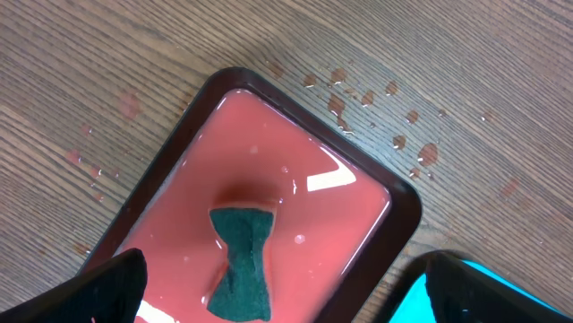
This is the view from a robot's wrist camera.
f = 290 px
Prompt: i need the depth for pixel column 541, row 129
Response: About 268 millimetres.

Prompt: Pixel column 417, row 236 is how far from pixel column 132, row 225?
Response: Just about 247 millimetres.

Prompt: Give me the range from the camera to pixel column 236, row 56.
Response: About 242 millimetres from the camera.

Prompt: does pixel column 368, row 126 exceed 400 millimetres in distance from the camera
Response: nope

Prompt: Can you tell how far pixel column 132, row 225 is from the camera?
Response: Maybe 236 millimetres.

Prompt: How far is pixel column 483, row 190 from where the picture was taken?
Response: Looks like 267 millimetres.

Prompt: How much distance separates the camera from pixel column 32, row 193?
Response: Looks like 234 millimetres.

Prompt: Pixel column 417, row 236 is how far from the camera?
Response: It's 264 millimetres away.

